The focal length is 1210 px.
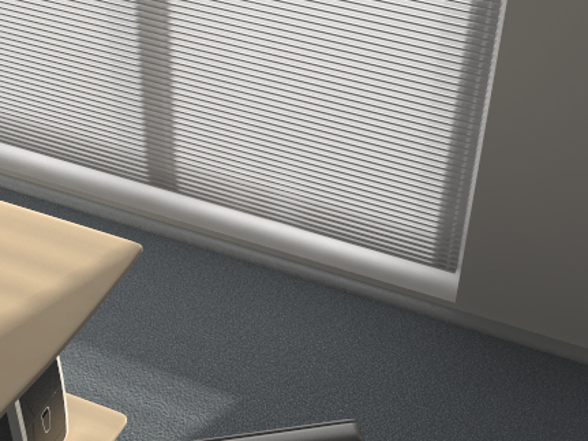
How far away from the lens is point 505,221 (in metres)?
3.13

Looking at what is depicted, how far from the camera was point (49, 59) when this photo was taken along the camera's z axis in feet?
11.4

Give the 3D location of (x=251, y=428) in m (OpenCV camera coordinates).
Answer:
(-0.11, 0.53, 3.07)

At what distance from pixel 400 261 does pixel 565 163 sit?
680 millimetres

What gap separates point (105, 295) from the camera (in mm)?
2392

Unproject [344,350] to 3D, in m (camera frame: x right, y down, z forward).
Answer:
(0.14, 0.35, 3.29)

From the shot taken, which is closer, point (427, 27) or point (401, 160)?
point (427, 27)

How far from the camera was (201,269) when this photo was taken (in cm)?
351

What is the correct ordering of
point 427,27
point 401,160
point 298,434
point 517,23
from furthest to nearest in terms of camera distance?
1. point 401,160
2. point 427,27
3. point 517,23
4. point 298,434

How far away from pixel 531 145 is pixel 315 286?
805mm

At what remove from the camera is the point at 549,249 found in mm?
3123

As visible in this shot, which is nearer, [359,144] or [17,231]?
[17,231]

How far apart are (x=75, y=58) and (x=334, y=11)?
843 mm

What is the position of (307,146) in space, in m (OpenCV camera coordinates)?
(0.03, -0.20, 3.32)

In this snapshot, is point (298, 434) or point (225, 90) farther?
point (225, 90)

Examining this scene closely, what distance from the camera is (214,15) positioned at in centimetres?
318

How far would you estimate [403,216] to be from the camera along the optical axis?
3335 mm

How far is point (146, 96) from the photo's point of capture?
3426 mm

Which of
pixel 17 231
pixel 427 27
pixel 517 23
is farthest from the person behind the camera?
pixel 427 27

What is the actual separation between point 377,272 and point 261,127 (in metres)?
0.53

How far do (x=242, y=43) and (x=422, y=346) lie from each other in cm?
94

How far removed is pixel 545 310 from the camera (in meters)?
3.26

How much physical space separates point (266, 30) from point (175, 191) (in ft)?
2.25
